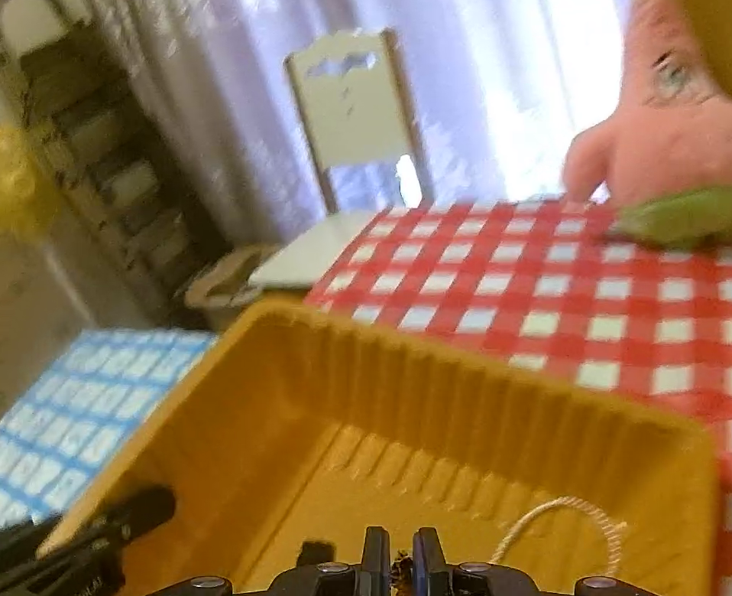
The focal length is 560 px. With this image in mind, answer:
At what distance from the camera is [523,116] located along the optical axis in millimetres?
1421

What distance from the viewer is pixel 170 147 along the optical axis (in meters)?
2.151

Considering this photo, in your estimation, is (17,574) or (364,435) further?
(364,435)

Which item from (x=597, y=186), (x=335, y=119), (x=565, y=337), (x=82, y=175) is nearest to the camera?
(x=565, y=337)

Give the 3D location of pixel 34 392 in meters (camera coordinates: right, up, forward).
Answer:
(-0.894, -0.213, 1.336)

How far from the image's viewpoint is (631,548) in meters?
0.254

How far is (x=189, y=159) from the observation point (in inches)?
83.86

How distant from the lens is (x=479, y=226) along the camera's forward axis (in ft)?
2.030

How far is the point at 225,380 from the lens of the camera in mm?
308

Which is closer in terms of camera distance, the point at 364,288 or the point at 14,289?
the point at 364,288

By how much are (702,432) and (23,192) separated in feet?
6.210

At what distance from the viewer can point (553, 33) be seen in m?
1.270

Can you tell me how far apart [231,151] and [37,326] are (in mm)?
920

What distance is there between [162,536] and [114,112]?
2171 mm

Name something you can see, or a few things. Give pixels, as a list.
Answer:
- pearl bracelet (561, 526)

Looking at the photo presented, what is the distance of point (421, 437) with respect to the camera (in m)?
0.330

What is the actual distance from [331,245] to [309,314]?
49.95 inches

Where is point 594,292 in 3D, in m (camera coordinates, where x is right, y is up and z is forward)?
(0.192, 0.009, 0.459)
